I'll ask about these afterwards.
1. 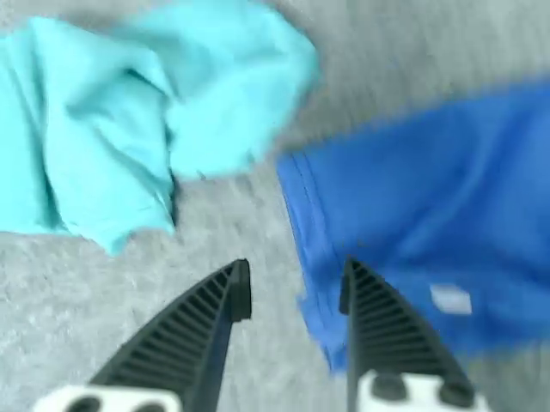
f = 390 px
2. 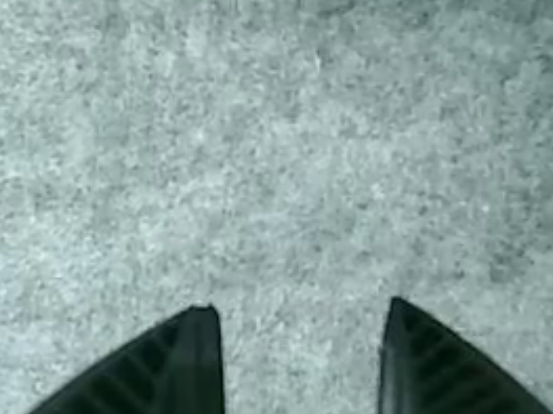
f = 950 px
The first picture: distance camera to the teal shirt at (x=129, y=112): 8.4 inches
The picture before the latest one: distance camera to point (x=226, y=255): 9.9 inches
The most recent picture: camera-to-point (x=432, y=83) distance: 7.4 inches
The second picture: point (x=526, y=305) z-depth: 8.1 inches
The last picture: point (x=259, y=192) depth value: 7.7 inches
